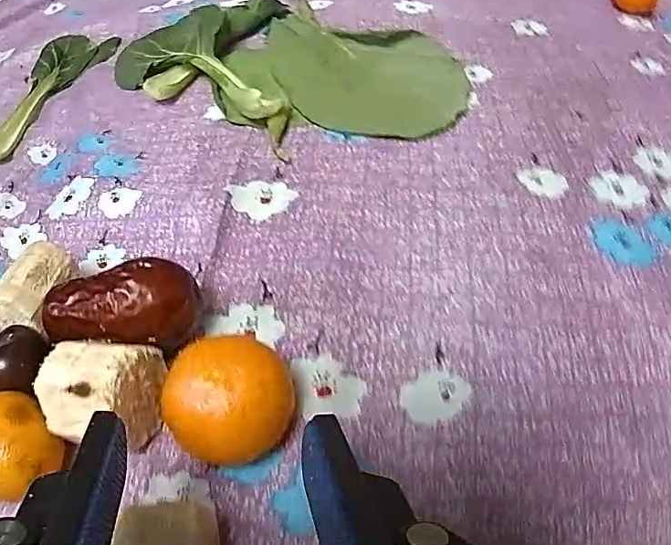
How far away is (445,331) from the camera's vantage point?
0.17 metres

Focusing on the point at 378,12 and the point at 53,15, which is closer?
the point at 378,12

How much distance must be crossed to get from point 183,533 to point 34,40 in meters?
0.43

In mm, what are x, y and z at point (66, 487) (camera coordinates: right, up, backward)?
(-44, -37, -82)

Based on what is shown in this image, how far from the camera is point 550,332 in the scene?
17.1 centimetres

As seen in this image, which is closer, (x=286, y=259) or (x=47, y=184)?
(x=286, y=259)

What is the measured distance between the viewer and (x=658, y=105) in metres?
0.25

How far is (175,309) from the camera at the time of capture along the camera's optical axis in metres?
0.16

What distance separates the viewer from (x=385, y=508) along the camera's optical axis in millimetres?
88

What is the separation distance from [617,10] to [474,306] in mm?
303

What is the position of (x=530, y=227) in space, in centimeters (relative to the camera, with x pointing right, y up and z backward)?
(7.4, 1.7, -20.1)

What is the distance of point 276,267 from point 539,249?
9.6 centimetres

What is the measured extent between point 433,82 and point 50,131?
0.690ft

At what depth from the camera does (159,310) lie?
15.8 cm

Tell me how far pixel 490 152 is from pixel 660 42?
0.642ft

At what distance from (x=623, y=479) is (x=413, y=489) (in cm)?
6.2

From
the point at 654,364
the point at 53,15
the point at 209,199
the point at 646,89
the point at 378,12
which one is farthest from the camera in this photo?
the point at 53,15

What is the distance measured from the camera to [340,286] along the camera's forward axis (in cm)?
18.8

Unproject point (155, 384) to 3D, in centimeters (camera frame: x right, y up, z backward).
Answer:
(-5.1, -3.3, -15.3)

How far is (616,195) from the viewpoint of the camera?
211 mm

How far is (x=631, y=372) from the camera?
15.8 cm

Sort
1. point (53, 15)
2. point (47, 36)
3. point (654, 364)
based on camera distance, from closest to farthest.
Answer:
1. point (654, 364)
2. point (47, 36)
3. point (53, 15)

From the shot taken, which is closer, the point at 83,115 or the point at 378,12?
the point at 83,115
